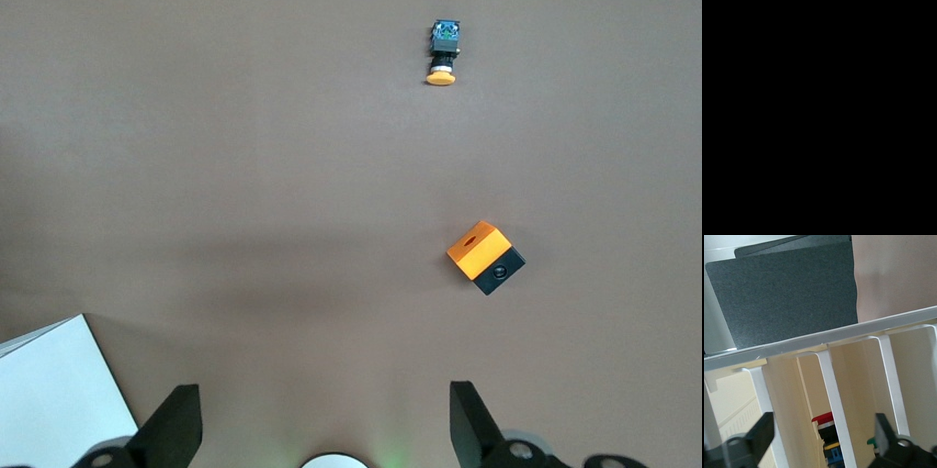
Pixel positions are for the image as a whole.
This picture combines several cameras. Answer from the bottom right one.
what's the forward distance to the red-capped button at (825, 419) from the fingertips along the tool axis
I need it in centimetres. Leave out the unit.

9.1

